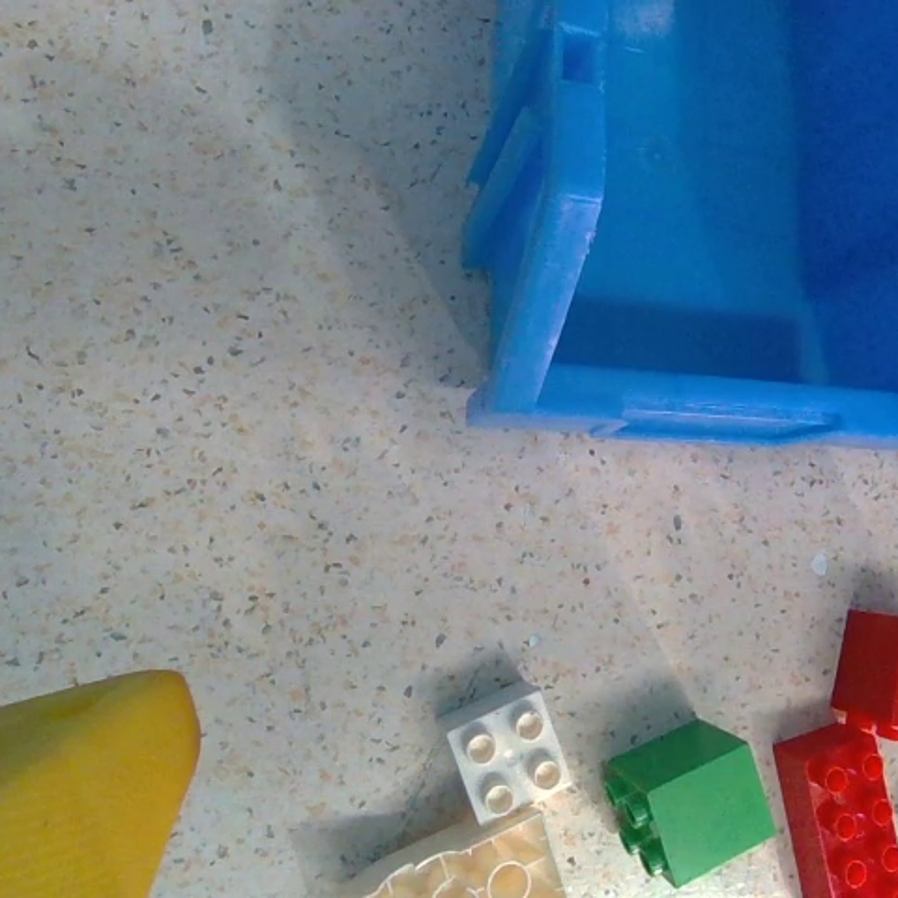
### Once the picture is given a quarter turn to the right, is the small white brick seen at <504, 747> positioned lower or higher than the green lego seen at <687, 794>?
Higher.

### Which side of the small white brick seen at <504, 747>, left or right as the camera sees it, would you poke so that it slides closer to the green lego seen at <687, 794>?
Left.

